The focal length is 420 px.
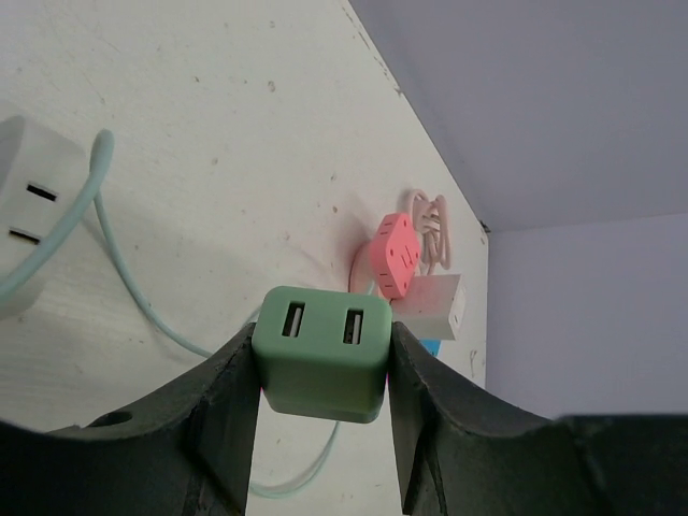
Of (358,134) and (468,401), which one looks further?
(358,134)

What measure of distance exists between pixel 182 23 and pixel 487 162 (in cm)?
53.3

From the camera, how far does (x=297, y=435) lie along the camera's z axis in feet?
0.942

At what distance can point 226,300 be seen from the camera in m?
0.241

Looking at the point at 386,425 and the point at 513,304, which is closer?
the point at 386,425

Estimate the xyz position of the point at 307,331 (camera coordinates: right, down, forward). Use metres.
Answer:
(-0.013, 0.021, 0.126)

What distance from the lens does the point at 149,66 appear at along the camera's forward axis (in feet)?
0.684

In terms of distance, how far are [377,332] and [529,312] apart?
763mm

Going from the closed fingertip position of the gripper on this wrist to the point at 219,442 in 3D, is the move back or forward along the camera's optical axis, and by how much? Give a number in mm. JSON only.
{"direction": "back", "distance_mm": 60}

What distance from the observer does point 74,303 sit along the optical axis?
171 mm

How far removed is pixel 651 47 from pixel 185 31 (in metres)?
0.470

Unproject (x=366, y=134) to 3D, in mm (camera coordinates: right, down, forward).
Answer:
(15, -123, 407)

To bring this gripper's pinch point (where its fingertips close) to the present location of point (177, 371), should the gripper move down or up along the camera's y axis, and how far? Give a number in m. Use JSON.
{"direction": "down", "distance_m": 0.031}

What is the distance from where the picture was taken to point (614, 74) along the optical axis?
18.68 inches

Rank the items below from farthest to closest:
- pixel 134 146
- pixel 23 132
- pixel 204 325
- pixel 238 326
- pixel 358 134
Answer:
pixel 358 134 > pixel 238 326 > pixel 204 325 > pixel 134 146 > pixel 23 132

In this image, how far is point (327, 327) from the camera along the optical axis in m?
0.127

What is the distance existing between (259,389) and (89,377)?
91 millimetres

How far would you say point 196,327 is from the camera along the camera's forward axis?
0.728 ft

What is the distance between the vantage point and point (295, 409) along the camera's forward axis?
143 mm

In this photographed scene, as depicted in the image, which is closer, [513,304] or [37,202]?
[37,202]

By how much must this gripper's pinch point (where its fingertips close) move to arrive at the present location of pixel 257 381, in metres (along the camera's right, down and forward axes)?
(-0.021, 0.012, -0.019)

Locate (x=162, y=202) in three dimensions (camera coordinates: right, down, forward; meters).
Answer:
(-0.095, -0.030, 0.210)

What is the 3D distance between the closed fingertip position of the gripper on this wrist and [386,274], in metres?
0.192

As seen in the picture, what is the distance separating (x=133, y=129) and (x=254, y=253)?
0.318 ft

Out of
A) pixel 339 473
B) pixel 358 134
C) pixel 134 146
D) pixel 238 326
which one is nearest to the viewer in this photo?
pixel 134 146

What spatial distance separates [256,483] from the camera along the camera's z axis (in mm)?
251

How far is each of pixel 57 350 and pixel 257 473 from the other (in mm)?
141
